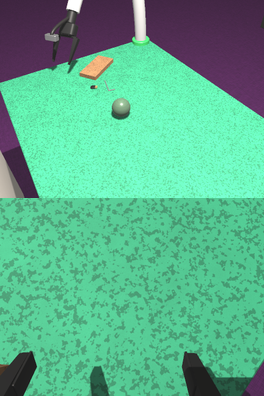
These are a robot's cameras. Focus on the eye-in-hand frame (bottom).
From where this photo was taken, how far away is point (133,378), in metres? The depth is 0.160 metres.
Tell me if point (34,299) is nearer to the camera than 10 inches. yes
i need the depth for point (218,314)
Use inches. It's 6.7 inches away.
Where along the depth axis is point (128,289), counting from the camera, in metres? Close to 0.172 metres.
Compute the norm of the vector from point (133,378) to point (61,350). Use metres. My estimate is 0.057 metres.
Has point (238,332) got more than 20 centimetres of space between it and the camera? no
